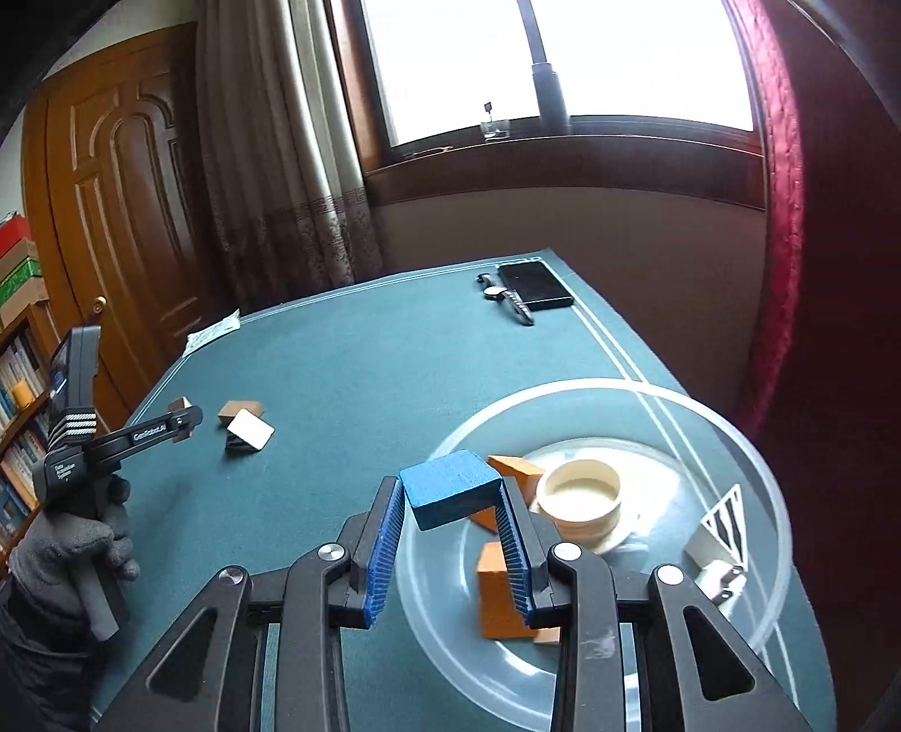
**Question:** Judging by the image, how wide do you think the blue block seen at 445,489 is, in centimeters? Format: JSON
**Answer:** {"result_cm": 3.2}

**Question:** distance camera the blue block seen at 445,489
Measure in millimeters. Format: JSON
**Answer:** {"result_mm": 115}

